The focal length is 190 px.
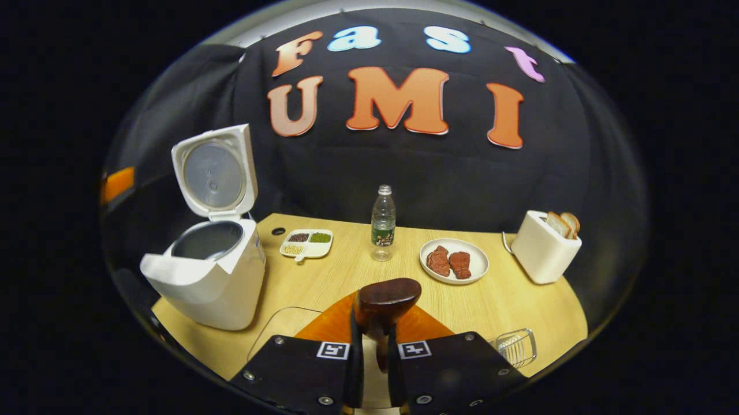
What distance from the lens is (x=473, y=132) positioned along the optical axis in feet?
1.799

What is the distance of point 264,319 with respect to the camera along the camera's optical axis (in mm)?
292

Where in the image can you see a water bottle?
(383, 223)

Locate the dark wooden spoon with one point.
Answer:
[387,298]

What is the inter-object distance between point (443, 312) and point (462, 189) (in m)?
0.521

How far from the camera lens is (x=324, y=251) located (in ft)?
1.840

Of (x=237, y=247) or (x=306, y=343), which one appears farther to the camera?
(x=237, y=247)

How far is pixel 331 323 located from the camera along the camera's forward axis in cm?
9.0

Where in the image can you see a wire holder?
(515,347)

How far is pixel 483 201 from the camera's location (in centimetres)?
65.8

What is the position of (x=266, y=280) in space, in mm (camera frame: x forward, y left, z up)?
(418, 283, -214)

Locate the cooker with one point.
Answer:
(208, 276)

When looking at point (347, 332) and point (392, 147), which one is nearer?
point (347, 332)

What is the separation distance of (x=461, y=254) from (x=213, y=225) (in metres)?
0.721

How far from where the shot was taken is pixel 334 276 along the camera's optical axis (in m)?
0.456

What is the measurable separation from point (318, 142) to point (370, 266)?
58.9 cm

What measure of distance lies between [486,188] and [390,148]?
16.53 inches

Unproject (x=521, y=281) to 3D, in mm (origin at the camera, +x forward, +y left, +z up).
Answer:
(361, -429, -225)

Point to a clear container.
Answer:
(283, 328)

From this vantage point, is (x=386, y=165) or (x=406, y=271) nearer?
(x=406, y=271)

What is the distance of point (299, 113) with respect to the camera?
66.2cm

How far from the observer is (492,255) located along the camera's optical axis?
502 mm
